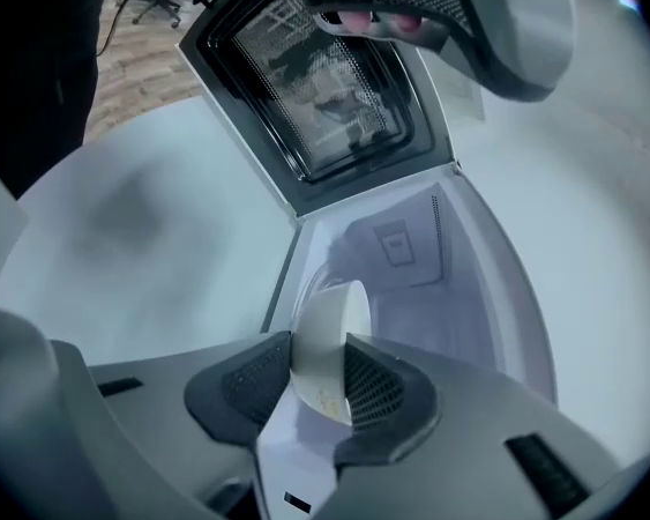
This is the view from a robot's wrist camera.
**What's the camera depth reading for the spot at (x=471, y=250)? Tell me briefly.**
I'd say 4.9 inches.

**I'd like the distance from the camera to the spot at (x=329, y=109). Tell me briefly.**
Roughly 6.6 inches.

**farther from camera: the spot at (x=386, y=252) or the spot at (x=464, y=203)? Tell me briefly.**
My answer is the spot at (x=386, y=252).

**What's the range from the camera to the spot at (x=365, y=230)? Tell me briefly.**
About 11.3 inches from the camera.

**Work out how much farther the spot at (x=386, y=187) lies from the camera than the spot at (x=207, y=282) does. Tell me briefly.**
Just about 2.3 inches.

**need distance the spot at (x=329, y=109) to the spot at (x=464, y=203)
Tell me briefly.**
Estimated: 7.2 inches.

